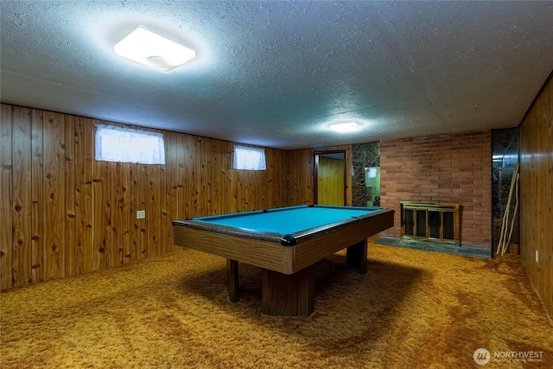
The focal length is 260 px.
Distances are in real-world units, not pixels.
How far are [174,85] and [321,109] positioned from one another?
1.53 meters

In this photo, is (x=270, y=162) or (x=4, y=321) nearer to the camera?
(x=4, y=321)

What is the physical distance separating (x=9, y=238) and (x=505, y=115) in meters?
5.76

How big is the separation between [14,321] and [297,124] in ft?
11.3

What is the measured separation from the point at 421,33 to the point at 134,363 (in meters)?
2.55

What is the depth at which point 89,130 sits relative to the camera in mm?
3299

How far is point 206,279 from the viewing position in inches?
121

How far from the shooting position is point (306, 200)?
20.4ft

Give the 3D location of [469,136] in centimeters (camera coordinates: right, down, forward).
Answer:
(314, -77, 429)

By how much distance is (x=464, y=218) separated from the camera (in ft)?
14.3

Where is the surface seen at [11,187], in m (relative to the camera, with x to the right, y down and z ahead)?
(-2.74, 0.04, 2.74)

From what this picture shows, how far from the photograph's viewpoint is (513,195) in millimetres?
3959

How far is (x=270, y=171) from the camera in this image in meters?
6.08

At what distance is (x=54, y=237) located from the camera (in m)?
3.04

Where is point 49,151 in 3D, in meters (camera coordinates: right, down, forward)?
(-2.57, -0.37, 2.99)

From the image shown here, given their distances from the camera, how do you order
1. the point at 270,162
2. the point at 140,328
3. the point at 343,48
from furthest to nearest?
the point at 270,162 > the point at 140,328 > the point at 343,48

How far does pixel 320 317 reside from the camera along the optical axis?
7.16 feet

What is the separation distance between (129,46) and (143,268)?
2839 mm

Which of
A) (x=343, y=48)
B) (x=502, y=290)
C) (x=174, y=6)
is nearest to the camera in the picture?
(x=174, y=6)

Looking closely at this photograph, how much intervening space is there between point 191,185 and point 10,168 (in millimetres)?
2171

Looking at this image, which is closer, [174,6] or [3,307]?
[174,6]

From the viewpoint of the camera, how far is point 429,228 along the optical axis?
15.3ft

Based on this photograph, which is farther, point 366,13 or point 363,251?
point 363,251
